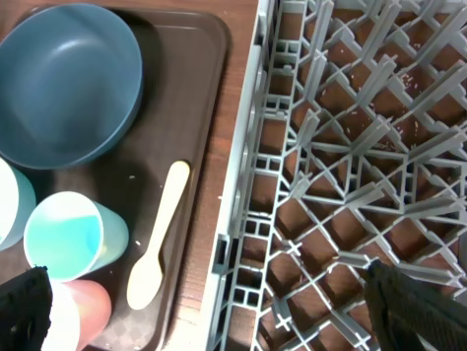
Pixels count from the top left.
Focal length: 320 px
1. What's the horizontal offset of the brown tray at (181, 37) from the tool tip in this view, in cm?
2.8 cm left.
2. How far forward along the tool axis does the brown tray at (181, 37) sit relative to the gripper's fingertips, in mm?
Still 359 mm.
